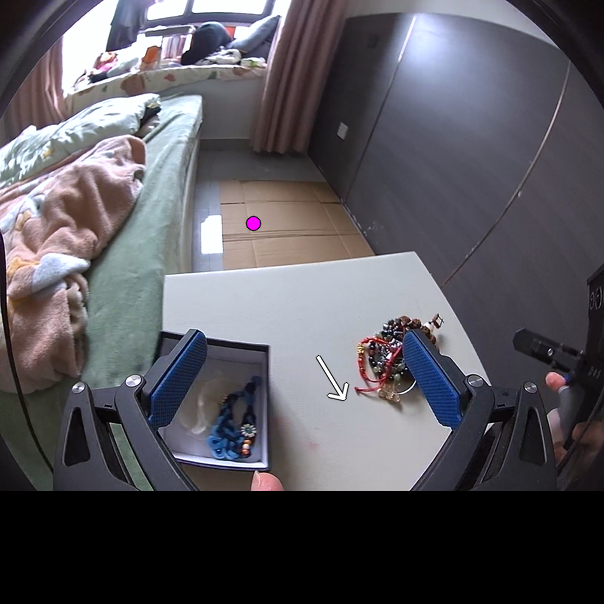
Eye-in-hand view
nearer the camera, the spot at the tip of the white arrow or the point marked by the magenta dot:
the spot at the tip of the white arrow
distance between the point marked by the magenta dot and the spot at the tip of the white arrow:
93 cm
